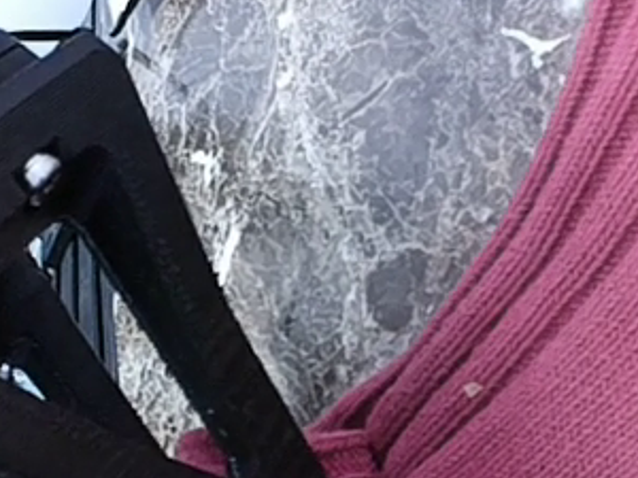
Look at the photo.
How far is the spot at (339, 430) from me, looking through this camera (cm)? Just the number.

11.6

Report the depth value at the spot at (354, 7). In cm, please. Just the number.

17.9

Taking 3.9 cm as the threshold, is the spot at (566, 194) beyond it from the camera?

yep

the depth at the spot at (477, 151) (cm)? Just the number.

12.5

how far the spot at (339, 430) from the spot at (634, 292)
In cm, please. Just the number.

5.6

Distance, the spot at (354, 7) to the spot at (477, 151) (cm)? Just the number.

7.2

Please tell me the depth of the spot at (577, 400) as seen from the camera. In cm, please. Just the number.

8.2

